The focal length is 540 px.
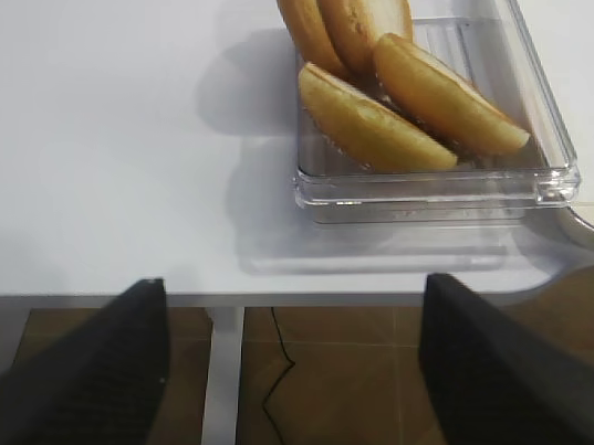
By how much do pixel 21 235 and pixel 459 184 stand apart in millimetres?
241

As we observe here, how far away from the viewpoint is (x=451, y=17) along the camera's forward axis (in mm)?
402

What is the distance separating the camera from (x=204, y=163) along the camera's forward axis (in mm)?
334

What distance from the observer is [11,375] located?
0.253 feet

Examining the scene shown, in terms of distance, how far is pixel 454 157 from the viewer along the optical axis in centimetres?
26.9

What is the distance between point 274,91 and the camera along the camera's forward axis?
0.37 m

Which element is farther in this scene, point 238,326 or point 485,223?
point 238,326

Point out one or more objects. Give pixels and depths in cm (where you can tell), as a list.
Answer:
- bun halves [419, 86]: 26.6 cm
- clear bin [436, 187]

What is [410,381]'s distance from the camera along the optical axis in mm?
1009

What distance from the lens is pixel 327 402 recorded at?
0.99m

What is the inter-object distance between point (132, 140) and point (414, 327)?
832 millimetres

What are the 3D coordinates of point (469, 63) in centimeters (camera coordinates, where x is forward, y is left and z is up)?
(37.5, -11.9, 11.0)

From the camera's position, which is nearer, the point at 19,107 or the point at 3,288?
the point at 3,288

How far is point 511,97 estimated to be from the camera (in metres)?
0.33

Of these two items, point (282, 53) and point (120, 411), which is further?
point (282, 53)

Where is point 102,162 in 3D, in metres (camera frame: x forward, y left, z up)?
(0.337, 0.122, 0.037)

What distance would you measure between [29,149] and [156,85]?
0.09m

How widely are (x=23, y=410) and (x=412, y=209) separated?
0.22 m
